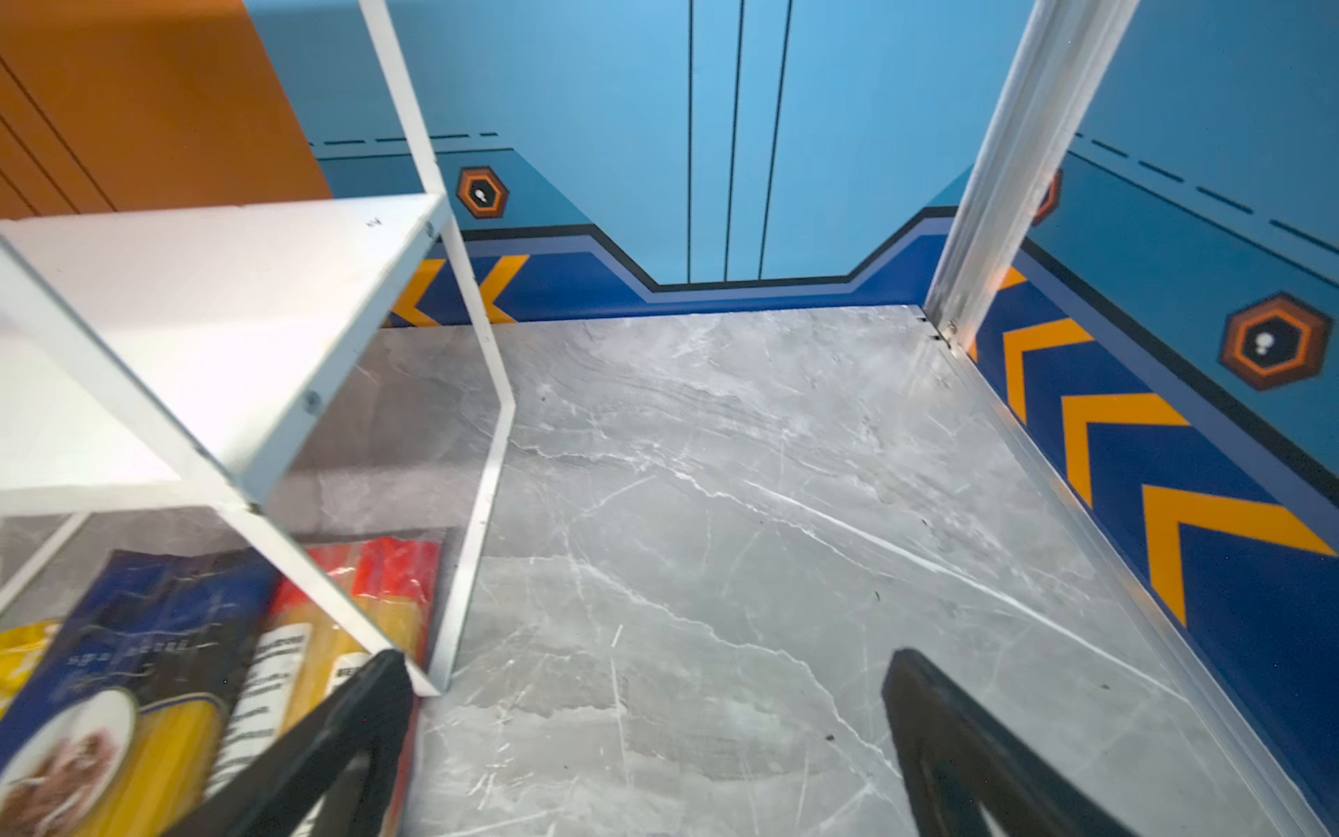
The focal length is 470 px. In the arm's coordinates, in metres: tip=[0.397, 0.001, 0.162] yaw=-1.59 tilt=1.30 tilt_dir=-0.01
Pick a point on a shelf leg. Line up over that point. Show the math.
Shelf leg: pixel (248, 521)
Where the gripper would land: (670, 830)
Offset right in the image ≈ -0.121 m
Offset up in the image ≈ 0.044 m
Image right, in the arm's axes = (cos(yaw), sin(yaw)) = (cos(-1.59), sin(-1.59)) = (-0.019, -1.000)
Image up, in the arm's axes = (-sin(yaw), cos(yaw)) = (1.000, -0.019)
Move = offset right × image right + offset up × image up = -0.121 × (-0.019, -1.000) + 0.044 × (1.000, -0.019) = (0.046, 0.120) m
New position = tip + move = (0.397, 0.001) + (0.046, 0.120) = (0.443, 0.121) m
Length of the move = √(0.046² + 0.120²) = 0.129 m
Lined up already (within 0.02 m)? 0.129 ≥ 0.02, so no
